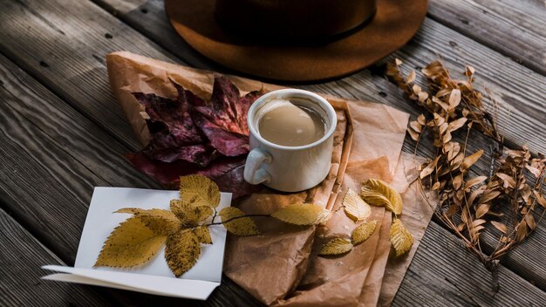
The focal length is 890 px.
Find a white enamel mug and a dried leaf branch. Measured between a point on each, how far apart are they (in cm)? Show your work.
White enamel mug: pixel (286, 157), depth ~ 79.9 cm
Dried leaf branch: pixel (453, 164), depth ~ 87.3 cm
Difference in the image plane ~ 16.5 cm
Depth difference = 87.3 - 79.9 = 7.4 cm
Distance = sqrt(difference in the image plane**2 + depth difference**2) = sqrt(16.5**2 + 7.4**2) = 18.1 cm
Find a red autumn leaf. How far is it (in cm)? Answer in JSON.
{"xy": [198, 137], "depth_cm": 86.9}
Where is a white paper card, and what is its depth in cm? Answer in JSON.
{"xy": [156, 265], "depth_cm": 78.8}
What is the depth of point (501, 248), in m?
0.815
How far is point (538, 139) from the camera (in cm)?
91.2
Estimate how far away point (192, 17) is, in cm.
105.0
